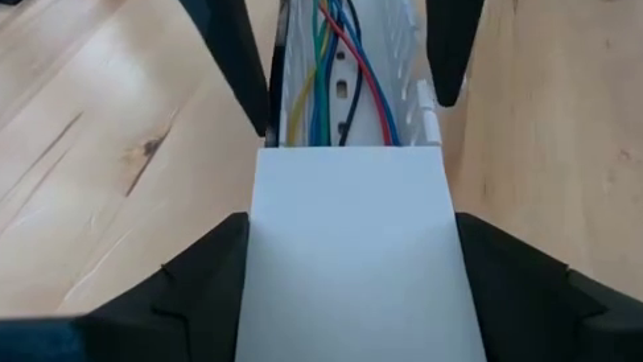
Is the cover at (x=351, y=275) farther from the camera than the spot at pixel (x=582, y=283)? yes
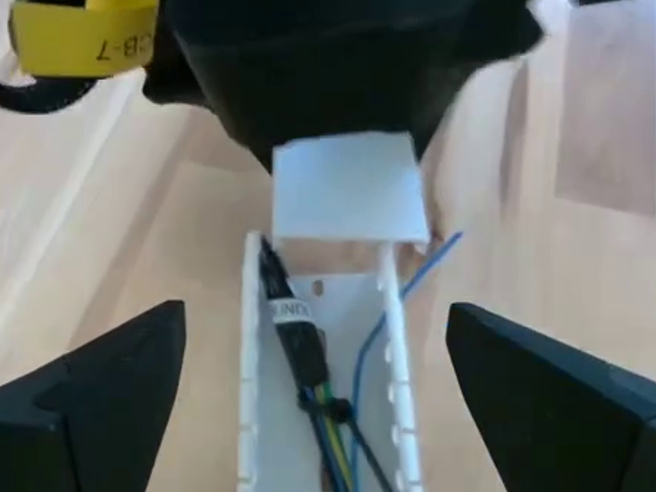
Is the spot at pixel (x=372, y=473) farther from the camera than the spot at pixel (x=236, y=257)? no
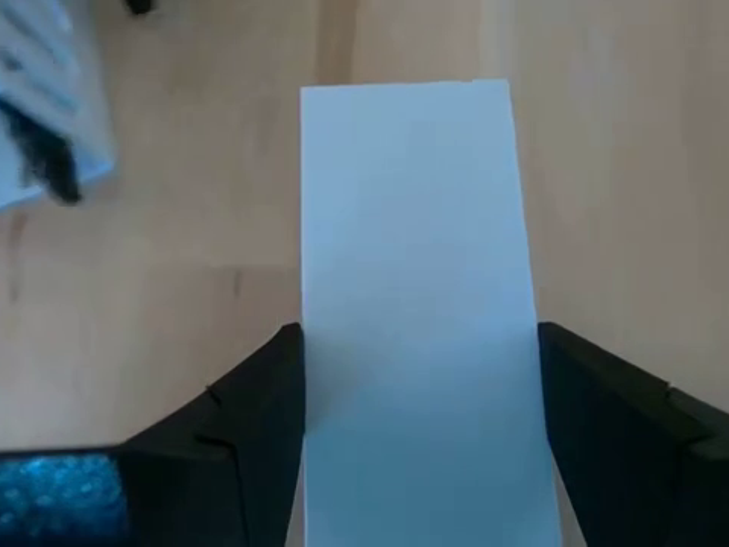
Is the spot at pixel (x=412, y=163) farther from the camera than the spot at pixel (x=700, y=423)? yes
